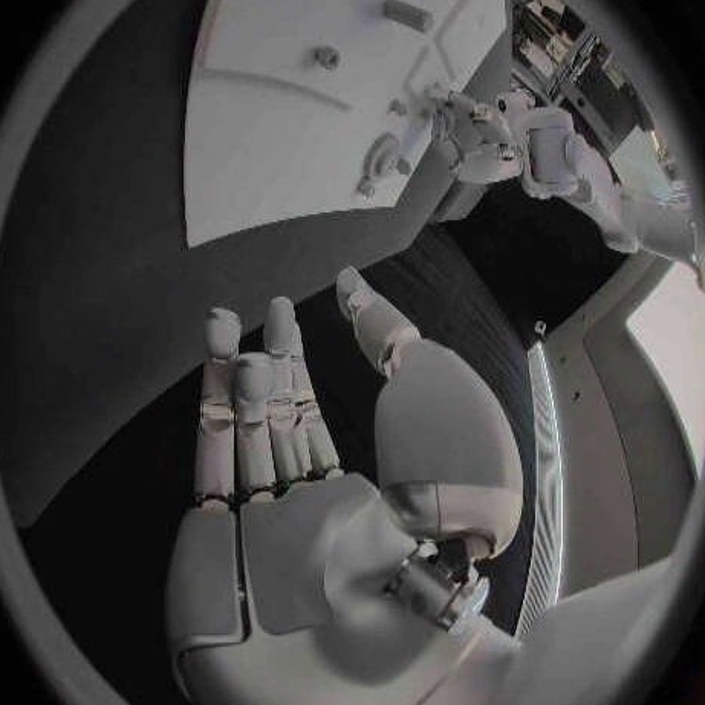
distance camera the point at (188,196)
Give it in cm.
9.4cm or so.
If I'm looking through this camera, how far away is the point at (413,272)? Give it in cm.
Depth: 95.4cm.
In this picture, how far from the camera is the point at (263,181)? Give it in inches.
That's 5.3in.
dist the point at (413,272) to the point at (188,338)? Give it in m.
Around 0.953m.
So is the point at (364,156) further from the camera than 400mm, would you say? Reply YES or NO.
NO
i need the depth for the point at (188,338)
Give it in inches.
I'd say 7.3in.
